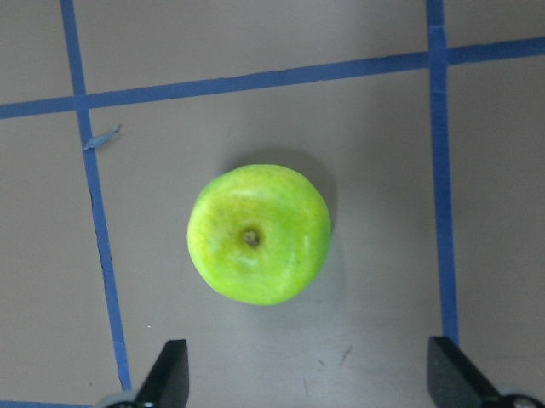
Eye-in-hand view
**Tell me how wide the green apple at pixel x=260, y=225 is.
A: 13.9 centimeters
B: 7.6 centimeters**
B: 7.6 centimeters

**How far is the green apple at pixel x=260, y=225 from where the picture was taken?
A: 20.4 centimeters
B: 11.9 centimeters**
A: 20.4 centimeters

